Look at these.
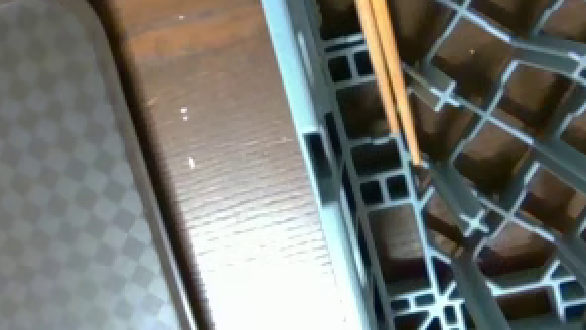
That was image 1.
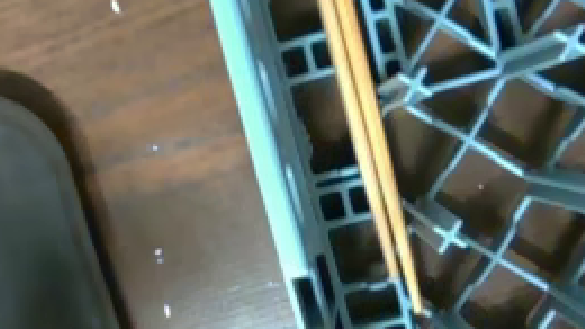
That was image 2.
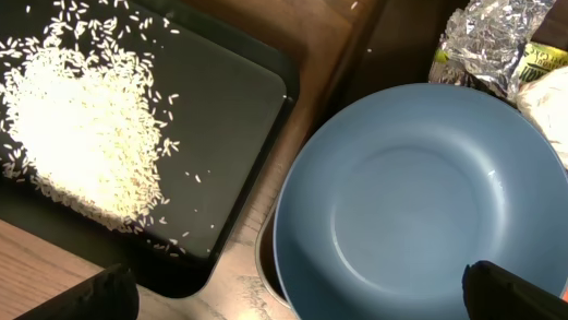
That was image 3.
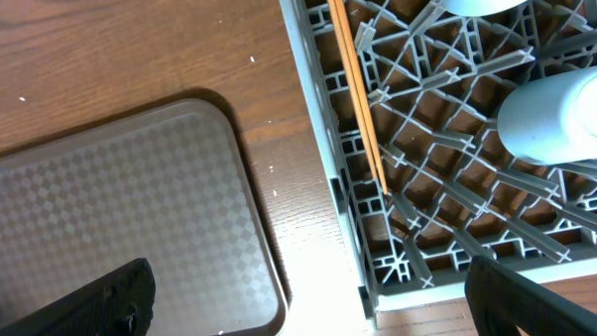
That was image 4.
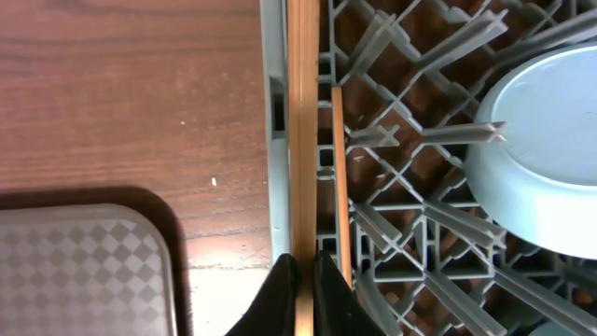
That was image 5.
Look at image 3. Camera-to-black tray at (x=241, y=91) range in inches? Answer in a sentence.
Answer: The distance from the camera to the black tray at (x=241, y=91) comes out to 10.7 inches.
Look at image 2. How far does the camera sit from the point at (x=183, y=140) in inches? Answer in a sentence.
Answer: By my estimate, the point at (x=183, y=140) is 14.0 inches from the camera.
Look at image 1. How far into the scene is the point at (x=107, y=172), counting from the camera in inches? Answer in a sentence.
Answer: The point at (x=107, y=172) is at a depth of 14.5 inches.
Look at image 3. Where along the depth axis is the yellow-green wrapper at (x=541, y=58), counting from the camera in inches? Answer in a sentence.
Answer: From the lens, the yellow-green wrapper at (x=541, y=58) is about 9.9 inches away.
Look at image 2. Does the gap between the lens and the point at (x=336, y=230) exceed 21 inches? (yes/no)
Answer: No.
